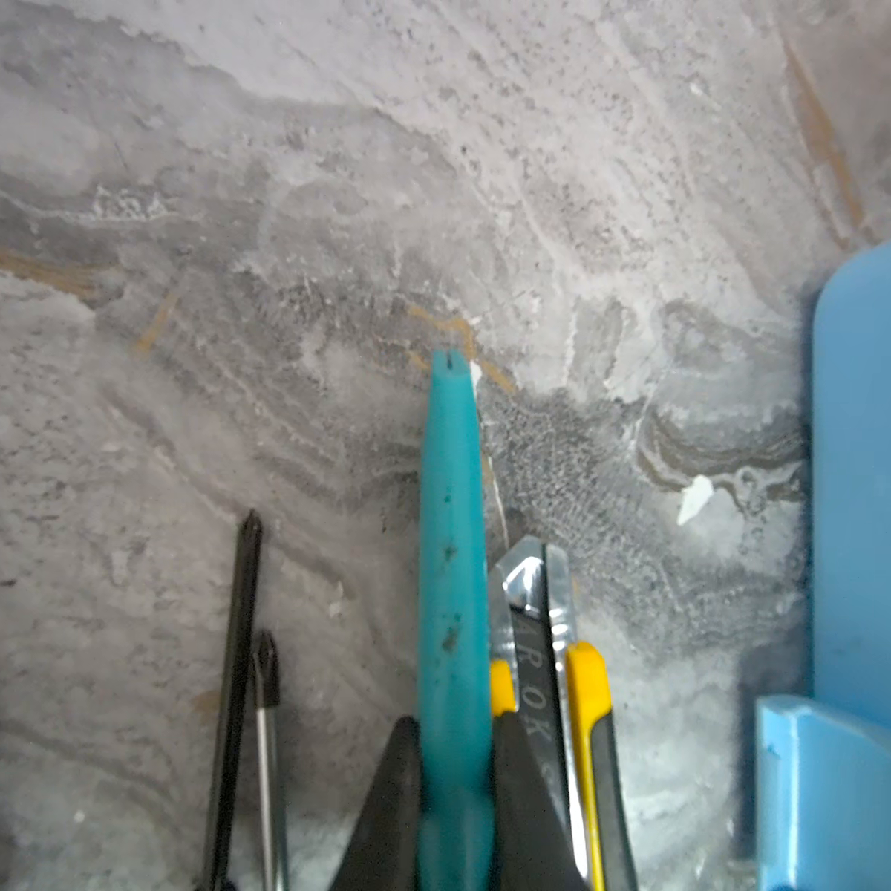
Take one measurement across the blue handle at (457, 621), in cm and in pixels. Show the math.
Physical span ≈ 1.2 cm
Edges: (420, 621), (488, 621)
Apparent span = 488 − 420 = 68 px
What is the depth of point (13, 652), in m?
0.09
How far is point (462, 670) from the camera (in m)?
0.08
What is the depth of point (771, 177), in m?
0.13
